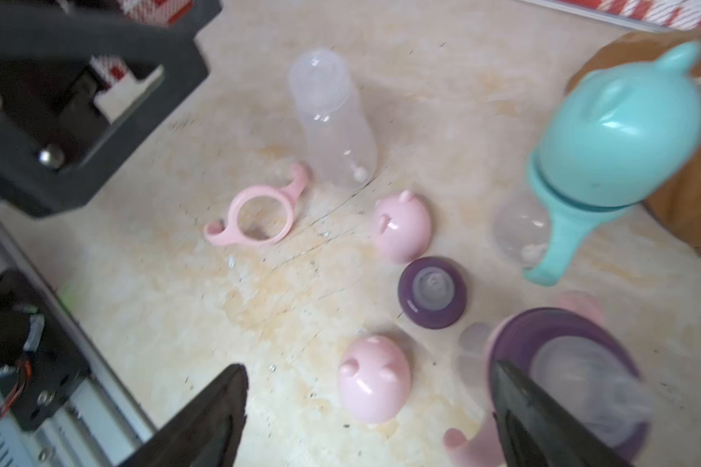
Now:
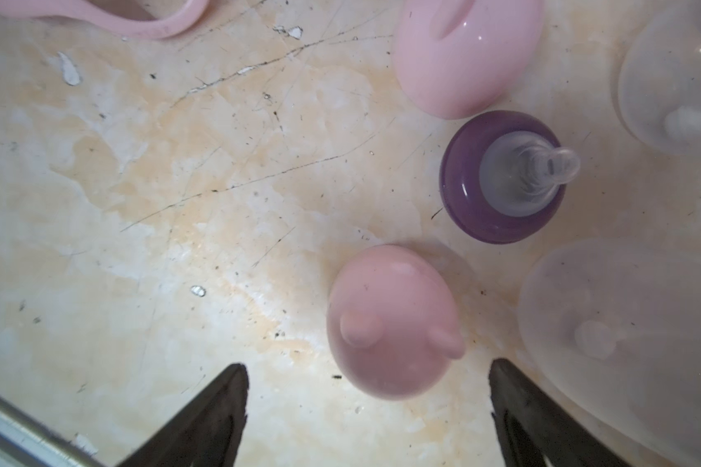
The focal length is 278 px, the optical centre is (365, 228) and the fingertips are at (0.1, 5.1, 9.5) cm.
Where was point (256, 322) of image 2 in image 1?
[300, 387]
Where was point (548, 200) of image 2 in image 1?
[451, 299]
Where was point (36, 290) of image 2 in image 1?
[194, 370]
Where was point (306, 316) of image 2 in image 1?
[328, 383]
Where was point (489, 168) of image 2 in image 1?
[417, 285]
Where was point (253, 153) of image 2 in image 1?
[305, 290]
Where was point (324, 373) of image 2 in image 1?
[338, 423]
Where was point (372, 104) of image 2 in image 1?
[362, 261]
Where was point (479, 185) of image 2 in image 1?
[413, 295]
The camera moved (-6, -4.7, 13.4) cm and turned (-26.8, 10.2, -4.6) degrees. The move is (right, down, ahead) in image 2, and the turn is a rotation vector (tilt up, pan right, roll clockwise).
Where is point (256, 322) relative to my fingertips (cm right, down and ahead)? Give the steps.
In image 1: (300, 387)
Lens distortion: small, but non-square pixels can throw off triangulation
Depth ≈ 15.8 cm
Right of the camera ≈ -6.2 cm
Down from the camera ≈ 5.0 cm
Offset = (right, down, depth) - fingertips = (-6.2, 5.0, 15.8) - (0.1, 5.1, 9.5) = (-6.3, -0.1, 6.3) cm
Is that point where the fingertips would close? no
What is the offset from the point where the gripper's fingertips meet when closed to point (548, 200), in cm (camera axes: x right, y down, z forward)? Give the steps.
In image 1: (451, 299)
Lens distortion: small
Corrected for the turn = (451, 299) rotated by (26.8, -10.2, 4.6) degrees = (397, 171)
Shift in x = 397 - 548 = -151 px
Pixels from centre = 397 - 365 = 32 px
Depth = (focal length · move right - pixels from centre · move ahead) / shift = (278 · (-6) - 32 · 13.4) / (-151) = (-1668 - 428.8) / (-151) = -2096.8 / (-151) = 13.9 cm
Right of the camera = (x - centre x) · depth / focal length = (548 - 365) · 13.9 / 278 = 9.2 cm
Down from the camera = (y - centre y) · depth / focal length = (200 - 228) · 13.9 / 278 = -1.4 cm
Offset = (right, down, depth) - fingertips = (9.2, -1.4, 13.9) - (0.1, 5.1, 9.5) = (9.1, -6.5, 4.4) cm
Is that point where the fingertips would close? no
